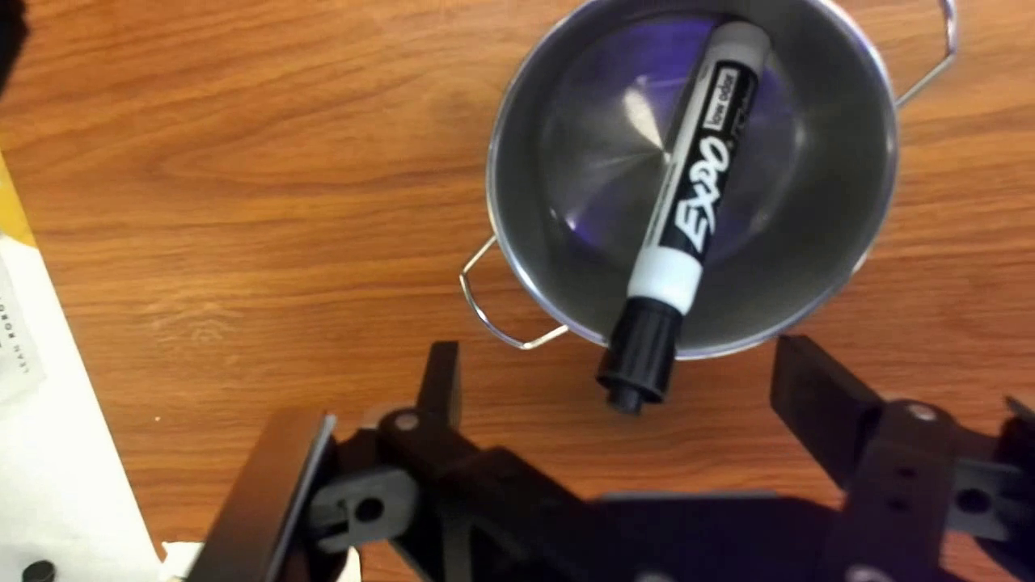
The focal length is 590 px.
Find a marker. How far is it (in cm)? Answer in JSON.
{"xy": [634, 373], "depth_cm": 14.2}
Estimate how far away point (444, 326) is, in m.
0.253
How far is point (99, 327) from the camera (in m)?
0.288
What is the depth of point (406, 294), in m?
0.252
